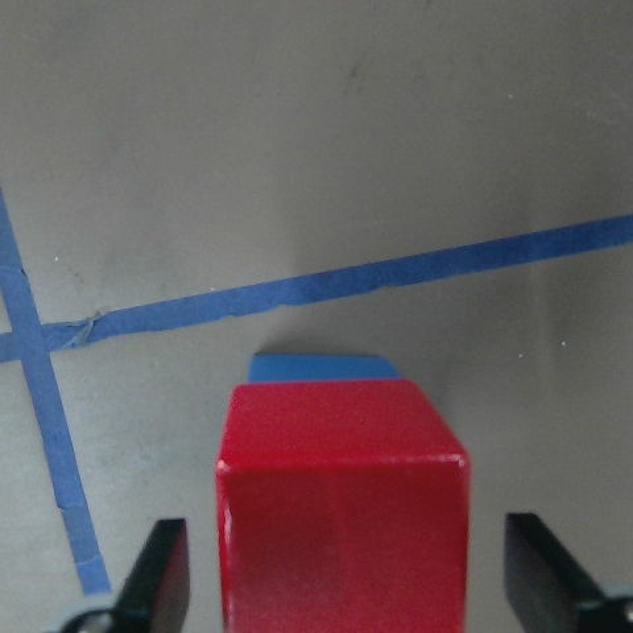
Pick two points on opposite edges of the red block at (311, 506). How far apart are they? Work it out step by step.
True span ≈ 4.9 cm
Endpoints: (218, 506), (467, 506)
Span in pixels = 467 − 218 = 249 px
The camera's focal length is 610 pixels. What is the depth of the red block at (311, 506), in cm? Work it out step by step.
Depth = focal length × true span ÷ span in pixels = 610 × 4.9 ÷ 249 = 12.0 cm
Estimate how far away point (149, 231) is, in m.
0.20
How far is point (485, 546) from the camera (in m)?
0.23
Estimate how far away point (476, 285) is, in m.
0.21
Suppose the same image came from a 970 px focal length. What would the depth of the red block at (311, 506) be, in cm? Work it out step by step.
Depth = focal length × true span ÷ span in pixels = 970 × 4.9 ÷ 249 = 19.1 cm
